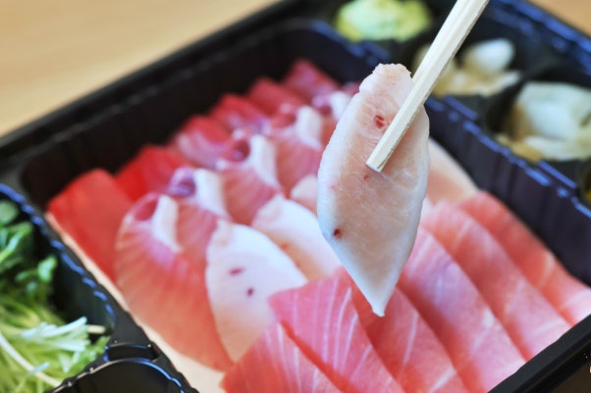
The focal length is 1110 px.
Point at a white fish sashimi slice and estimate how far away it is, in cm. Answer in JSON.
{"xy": [372, 194], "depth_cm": 31.3}
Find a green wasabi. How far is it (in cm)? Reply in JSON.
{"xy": [382, 17], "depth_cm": 45.6}
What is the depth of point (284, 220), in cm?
38.5
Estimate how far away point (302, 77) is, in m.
0.460
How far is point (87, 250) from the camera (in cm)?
39.4
